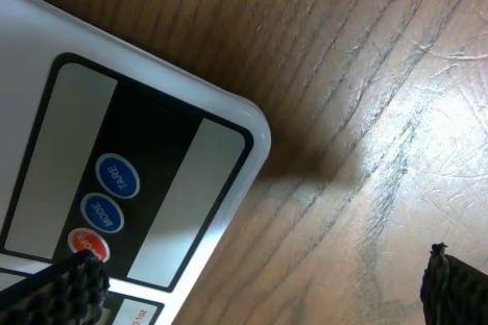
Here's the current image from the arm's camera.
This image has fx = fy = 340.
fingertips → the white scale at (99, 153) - 5.7 cm.
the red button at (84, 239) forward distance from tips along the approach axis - 1.2 cm.
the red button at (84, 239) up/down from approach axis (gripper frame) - Up: 0.2 cm.
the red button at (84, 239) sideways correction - Left: 5.6 cm.
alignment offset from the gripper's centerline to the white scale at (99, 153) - Left: 4.6 cm and up: 3.1 cm.
